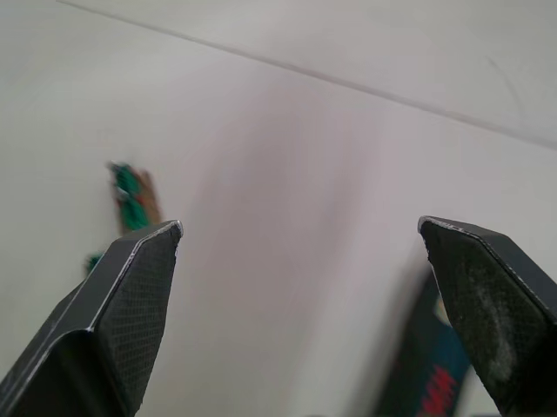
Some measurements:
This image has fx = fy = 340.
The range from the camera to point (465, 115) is 24.3 centimetres.
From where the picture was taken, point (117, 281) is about 6.4 centimetres away.
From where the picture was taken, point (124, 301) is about 6.4 centimetres away.
